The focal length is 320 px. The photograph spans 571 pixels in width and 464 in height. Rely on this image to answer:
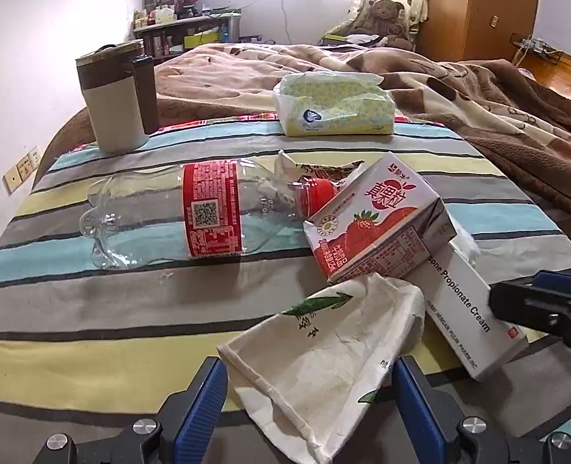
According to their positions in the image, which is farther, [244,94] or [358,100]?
[244,94]

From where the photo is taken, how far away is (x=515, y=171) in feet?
1.573

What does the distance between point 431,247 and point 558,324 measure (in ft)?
0.261

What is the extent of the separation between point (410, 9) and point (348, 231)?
2674 millimetres

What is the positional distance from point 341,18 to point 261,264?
8.678 feet

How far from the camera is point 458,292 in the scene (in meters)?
0.144

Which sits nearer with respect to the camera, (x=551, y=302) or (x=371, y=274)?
(x=551, y=302)

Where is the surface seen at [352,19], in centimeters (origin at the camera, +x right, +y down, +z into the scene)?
(45.9, -163.9, 201.9)

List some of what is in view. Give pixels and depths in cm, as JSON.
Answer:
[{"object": "teddy bear", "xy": [386, 16], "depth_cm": 198.4}, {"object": "cluttered shelf", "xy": [190, 30], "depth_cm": 196.2}, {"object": "rumpled brown blanket", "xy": [498, 120], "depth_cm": 63.2}]

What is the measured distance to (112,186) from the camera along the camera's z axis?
172mm

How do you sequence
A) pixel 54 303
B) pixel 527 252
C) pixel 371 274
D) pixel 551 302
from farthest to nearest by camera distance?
1. pixel 527 252
2. pixel 54 303
3. pixel 371 274
4. pixel 551 302

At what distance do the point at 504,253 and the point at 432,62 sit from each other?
846 millimetres

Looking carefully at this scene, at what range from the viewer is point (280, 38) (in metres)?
2.274

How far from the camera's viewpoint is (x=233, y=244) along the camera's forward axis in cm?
18.0

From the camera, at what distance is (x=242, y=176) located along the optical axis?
181mm

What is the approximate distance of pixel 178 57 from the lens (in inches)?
40.50

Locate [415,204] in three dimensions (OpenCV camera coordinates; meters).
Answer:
(0.063, -0.015, 0.148)

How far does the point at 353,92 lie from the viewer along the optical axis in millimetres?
362
